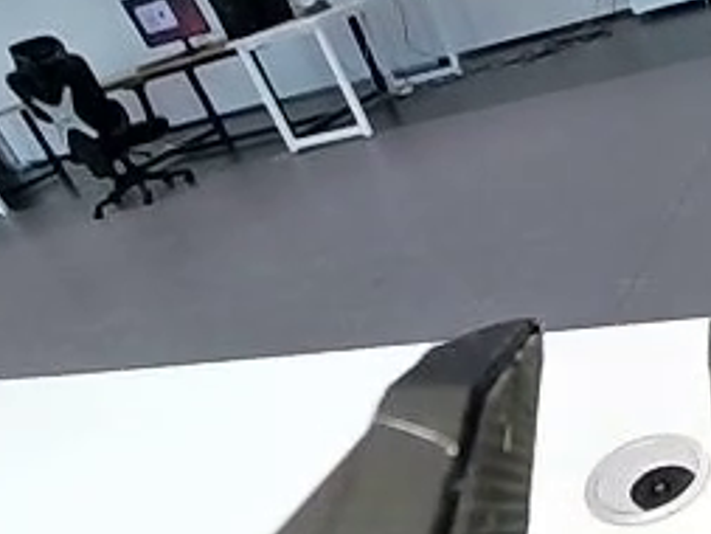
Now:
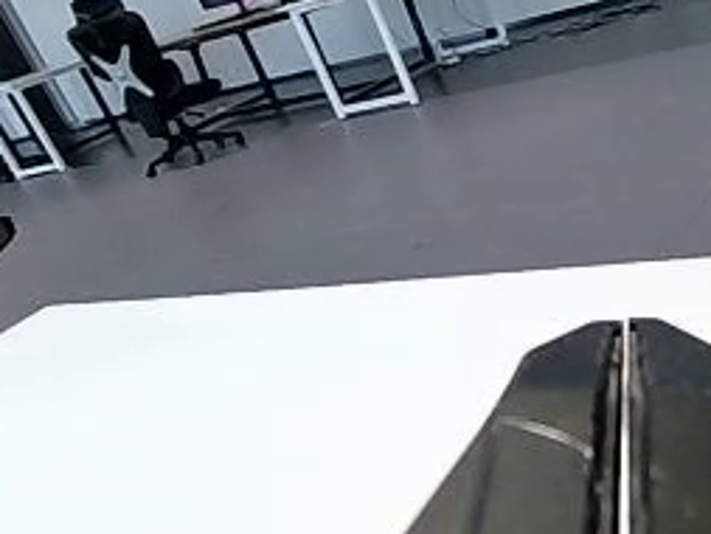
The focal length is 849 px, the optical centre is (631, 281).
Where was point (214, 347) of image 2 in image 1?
[178, 426]
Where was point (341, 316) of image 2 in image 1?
[308, 390]
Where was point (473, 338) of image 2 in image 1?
hidden
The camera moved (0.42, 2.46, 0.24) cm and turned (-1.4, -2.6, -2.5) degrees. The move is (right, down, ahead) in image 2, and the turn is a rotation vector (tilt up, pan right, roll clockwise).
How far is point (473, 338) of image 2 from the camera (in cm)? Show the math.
In image 1: hidden, so can't triangulate
Depth by eye: about 46.0 cm
